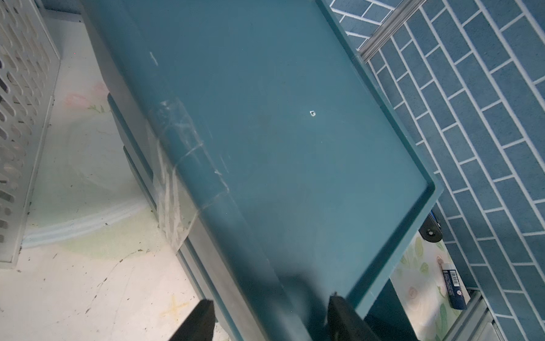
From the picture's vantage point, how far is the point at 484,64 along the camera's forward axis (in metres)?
0.49

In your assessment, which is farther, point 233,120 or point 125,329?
point 125,329

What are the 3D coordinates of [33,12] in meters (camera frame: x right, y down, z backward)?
(-0.261, -0.162, -0.233)

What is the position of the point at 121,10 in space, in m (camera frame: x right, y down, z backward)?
(-0.067, -0.066, -0.095)

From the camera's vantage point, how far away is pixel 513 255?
0.50 meters

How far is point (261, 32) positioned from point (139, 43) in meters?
0.08

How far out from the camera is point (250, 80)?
124 millimetres

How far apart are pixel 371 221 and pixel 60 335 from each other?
31.0 centimetres

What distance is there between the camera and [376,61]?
673mm

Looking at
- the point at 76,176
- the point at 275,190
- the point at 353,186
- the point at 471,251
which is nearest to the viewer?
the point at 275,190

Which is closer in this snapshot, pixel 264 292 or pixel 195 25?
pixel 264 292

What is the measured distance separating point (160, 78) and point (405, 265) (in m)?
0.57

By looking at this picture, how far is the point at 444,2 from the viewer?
523 millimetres

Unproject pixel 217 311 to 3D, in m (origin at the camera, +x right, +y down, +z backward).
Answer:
(-0.036, 0.085, -0.128)

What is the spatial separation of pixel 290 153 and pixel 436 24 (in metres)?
0.67

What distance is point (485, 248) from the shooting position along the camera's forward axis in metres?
0.54

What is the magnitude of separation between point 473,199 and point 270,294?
0.70 meters

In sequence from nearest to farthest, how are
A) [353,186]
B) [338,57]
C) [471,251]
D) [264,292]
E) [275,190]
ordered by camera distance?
[264,292], [275,190], [353,186], [338,57], [471,251]

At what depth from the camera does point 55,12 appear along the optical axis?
12.12 inches

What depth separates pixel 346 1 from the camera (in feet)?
1.68

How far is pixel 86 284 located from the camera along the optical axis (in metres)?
0.22

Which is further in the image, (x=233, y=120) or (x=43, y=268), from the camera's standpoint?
(x=43, y=268)

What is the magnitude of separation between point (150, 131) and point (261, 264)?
0.231ft
